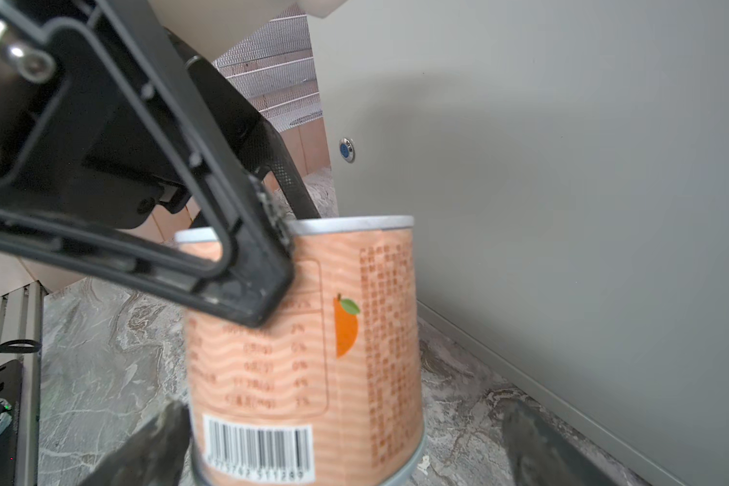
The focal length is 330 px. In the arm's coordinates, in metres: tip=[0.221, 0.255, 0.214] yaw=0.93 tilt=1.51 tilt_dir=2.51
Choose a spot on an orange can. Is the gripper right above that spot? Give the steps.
Orange can: at (304, 359)
Going straight down, the gripper lands at: (340, 416)
Offset right in the image ≈ -0.003 m
Offset up in the image ≈ -0.007 m, ignoring height (the point only appears above the landing spot because of the viewpoint)
Image right, in the arm's axes = (cos(yaw), sin(yaw)) = (cos(0.93), sin(0.93)) = (0.598, 0.802)
Image up, in the arm's axes = (-sin(yaw), cos(yaw)) = (-0.802, 0.598)
Move = offset right × image right + offset up × image up = -0.003 × (0.598, 0.802) + (-0.007) × (-0.802, 0.598) = (0.004, -0.007) m
Target = tip + move = (0.221, 0.255) + (0.004, -0.007) = (0.225, 0.248) m
Distance to move = √(0.004² + (-0.007)²) = 0.008 m
Lined up (within 0.02 m)? 0.008 < 0.02, so yes
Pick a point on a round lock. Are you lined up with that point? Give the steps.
Round lock: at (346, 150)
Going straight down, the gripper lands at: (340, 416)
Offset right in the image ≈ 0.005 m
Offset up in the image ≈ 0.307 m
Image right, in the arm's axes = (cos(yaw), sin(yaw)) = (cos(0.93), sin(0.93)) = (0.598, 0.802)
Image up, in the arm's axes = (-sin(yaw), cos(yaw)) = (-0.802, 0.598)
Move = offset right × image right + offset up × image up = 0.005 × (0.598, 0.802) + 0.307 × (-0.802, 0.598) = (-0.243, 0.188) m
Target = tip + move = (0.221, 0.255) + (-0.243, 0.188) = (-0.022, 0.443) m
Distance to move = √((-0.243)² + 0.188²) = 0.307 m
Lined up (within 0.02 m)? 0.307 ≥ 0.02, so no
